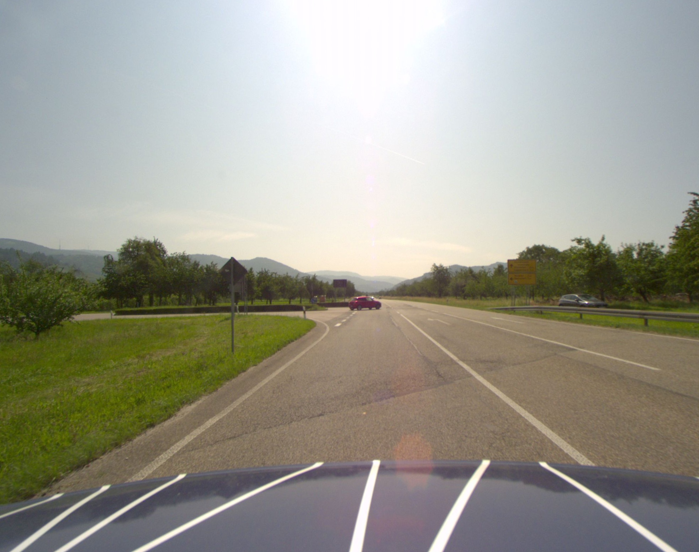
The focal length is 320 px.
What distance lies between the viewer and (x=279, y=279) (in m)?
78.8

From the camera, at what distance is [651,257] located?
93.4ft

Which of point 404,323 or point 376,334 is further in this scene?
point 404,323

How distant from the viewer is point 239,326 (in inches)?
845

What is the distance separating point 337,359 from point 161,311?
36.1m

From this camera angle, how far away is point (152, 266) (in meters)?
67.0

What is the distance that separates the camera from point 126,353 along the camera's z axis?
37.1ft

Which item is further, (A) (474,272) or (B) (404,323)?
(A) (474,272)

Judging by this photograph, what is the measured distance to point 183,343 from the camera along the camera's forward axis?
14.7 m

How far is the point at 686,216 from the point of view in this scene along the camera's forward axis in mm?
24476

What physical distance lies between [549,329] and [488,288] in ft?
155

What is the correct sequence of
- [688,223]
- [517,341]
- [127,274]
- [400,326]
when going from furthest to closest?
[127,274] > [688,223] > [400,326] > [517,341]

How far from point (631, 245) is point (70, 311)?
4068 centimetres

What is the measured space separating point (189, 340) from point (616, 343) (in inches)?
659

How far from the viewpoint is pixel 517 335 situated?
12.0m

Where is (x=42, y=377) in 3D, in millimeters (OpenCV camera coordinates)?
(-7855, 2660, 8940)

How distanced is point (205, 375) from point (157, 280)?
209 feet

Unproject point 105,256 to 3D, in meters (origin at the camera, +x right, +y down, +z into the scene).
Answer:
(-50.80, -3.79, 73.54)

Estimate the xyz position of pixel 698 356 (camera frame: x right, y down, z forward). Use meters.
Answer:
(8.55, 1.96, 7.06)

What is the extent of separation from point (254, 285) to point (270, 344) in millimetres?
56054

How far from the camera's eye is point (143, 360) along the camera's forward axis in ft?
35.5

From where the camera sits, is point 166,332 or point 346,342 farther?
point 166,332

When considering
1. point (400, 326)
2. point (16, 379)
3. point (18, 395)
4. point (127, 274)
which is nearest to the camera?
point (18, 395)
